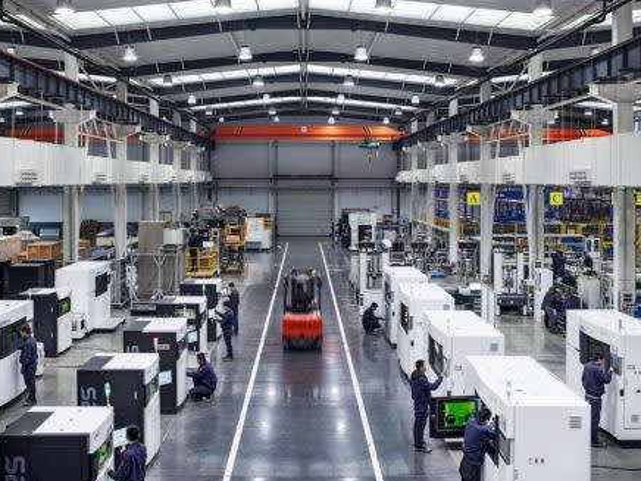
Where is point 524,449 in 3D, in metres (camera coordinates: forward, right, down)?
(8.39, 2.24, 2.30)

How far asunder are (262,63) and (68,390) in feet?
61.2

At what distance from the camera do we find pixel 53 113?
23.3 m

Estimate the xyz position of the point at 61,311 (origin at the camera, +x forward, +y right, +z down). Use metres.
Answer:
(19.00, -6.54, 1.78)

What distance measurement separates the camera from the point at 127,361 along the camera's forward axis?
11.8m

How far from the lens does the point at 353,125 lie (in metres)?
53.5

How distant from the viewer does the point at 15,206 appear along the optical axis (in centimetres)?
5200

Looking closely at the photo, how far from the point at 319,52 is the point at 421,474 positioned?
68.7 ft

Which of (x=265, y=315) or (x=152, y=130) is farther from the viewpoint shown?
(x=152, y=130)

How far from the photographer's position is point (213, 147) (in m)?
54.9

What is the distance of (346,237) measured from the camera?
48095 mm

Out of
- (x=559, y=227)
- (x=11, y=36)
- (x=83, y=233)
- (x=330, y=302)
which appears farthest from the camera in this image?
(x=83, y=233)

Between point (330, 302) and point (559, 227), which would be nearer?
point (330, 302)

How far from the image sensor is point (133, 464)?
338 inches

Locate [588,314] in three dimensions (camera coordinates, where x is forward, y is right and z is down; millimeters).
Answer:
(13926, 4896, 1342)

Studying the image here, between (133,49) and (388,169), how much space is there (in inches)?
1414

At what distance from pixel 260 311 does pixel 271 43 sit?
969 cm

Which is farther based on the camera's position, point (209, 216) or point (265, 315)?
point (209, 216)

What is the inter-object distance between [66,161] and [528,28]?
44.2ft

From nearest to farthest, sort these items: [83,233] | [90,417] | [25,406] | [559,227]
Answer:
[90,417] → [25,406] → [559,227] → [83,233]

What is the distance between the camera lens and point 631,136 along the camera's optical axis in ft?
50.0

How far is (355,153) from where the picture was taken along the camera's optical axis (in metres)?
56.5

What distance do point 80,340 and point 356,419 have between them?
9.90 meters
